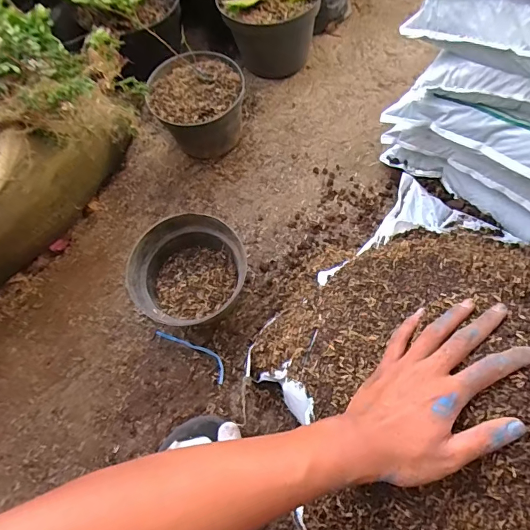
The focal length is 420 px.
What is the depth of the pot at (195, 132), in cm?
69.1
